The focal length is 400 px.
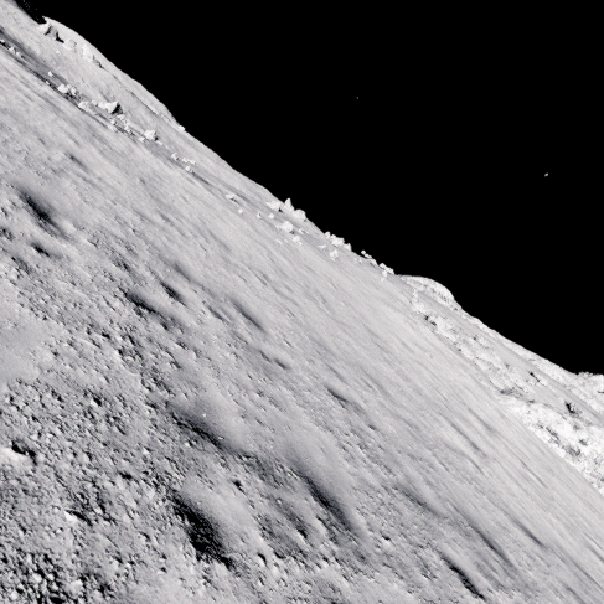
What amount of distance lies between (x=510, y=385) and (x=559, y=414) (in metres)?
2.80

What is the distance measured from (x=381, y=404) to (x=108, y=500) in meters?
7.14

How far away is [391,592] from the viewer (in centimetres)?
426

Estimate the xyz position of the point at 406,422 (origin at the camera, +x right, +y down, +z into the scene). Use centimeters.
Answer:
(241, 275, 940)

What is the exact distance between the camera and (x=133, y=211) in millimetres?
8740

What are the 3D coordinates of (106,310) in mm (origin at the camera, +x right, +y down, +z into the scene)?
(-2402, 92, 4869)

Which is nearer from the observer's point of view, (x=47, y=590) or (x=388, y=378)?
(x=47, y=590)

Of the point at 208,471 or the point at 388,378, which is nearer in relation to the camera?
the point at 208,471

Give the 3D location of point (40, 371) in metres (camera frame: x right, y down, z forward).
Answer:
(-2.22, 0.58, 3.41)

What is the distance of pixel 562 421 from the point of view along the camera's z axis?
58.7 ft

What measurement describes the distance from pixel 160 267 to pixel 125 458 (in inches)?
176

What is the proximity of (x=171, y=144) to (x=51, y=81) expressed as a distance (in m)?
63.2

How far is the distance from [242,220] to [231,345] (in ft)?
35.1

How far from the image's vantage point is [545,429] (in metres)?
17.6

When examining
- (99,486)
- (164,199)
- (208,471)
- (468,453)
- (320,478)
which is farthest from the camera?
(164,199)

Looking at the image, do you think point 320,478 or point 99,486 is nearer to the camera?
point 99,486

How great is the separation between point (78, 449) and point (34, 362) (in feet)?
3.08

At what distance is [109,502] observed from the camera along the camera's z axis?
113 inches

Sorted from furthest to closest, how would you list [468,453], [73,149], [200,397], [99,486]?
[468,453], [73,149], [200,397], [99,486]

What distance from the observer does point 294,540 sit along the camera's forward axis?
12.8 feet

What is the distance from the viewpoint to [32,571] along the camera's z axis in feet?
7.37

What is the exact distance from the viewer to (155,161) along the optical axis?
50.9 ft

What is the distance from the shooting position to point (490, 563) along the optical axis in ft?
21.2
